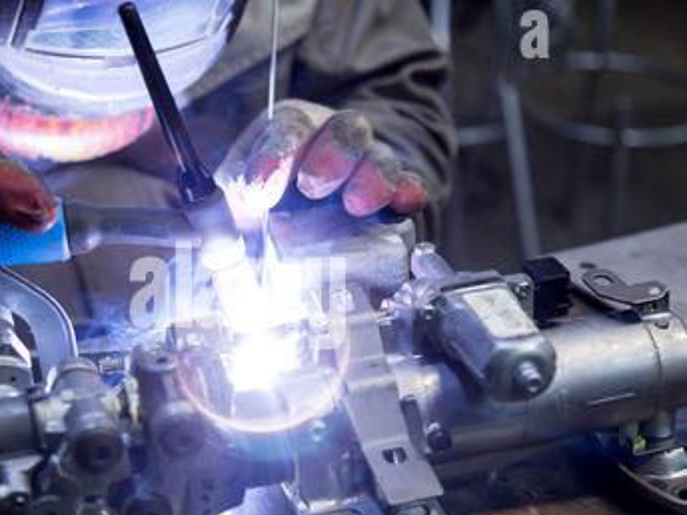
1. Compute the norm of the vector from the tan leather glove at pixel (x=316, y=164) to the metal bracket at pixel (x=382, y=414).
20.9 centimetres.
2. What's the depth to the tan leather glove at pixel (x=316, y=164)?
97.2 centimetres.
